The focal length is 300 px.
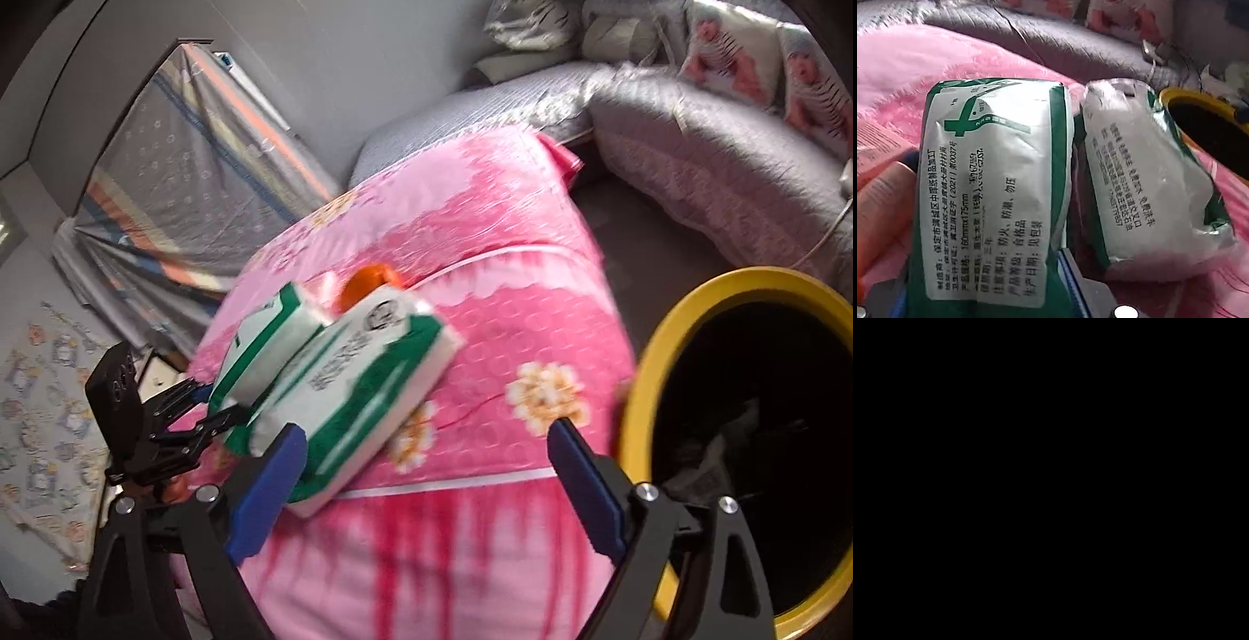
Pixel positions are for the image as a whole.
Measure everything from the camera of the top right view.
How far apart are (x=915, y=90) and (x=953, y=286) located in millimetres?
261

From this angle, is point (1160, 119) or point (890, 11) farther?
point (890, 11)

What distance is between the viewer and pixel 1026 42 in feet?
3.067

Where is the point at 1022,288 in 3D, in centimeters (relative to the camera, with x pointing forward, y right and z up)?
(8.6, -0.8, -3.9)

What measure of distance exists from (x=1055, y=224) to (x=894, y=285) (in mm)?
57

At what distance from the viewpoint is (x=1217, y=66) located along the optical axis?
3.965 ft

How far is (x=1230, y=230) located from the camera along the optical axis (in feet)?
0.520

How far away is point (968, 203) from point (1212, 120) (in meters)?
0.559

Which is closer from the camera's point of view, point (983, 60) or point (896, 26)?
point (983, 60)

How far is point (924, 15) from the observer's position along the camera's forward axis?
106.8 centimetres

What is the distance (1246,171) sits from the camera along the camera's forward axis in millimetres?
495

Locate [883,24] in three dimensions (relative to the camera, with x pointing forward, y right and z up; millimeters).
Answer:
(921, -604, 518)

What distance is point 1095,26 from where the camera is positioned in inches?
46.96

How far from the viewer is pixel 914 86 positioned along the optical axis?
0.973 ft

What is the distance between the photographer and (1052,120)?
0.383ft

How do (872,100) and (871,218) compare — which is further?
(872,100)

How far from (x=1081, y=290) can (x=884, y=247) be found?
0.128 m
